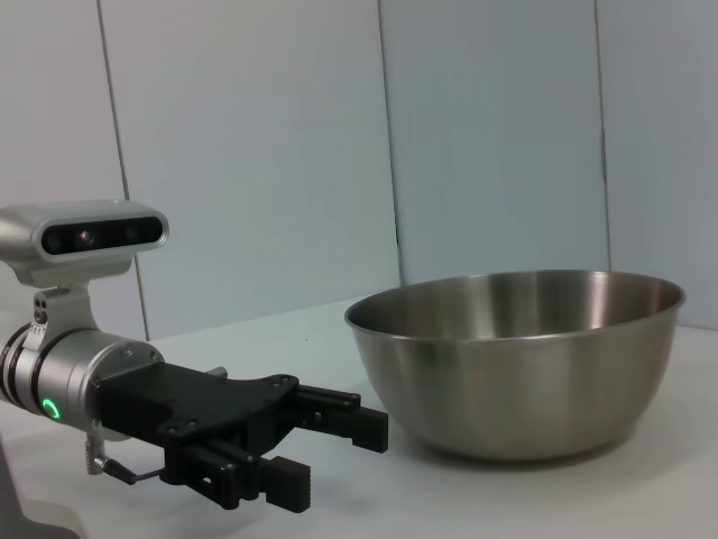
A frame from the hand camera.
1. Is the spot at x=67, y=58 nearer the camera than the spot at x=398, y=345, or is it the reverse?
the spot at x=398, y=345
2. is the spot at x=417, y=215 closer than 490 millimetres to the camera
no
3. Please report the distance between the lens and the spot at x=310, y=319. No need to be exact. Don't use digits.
nine hundred nineteen millimetres
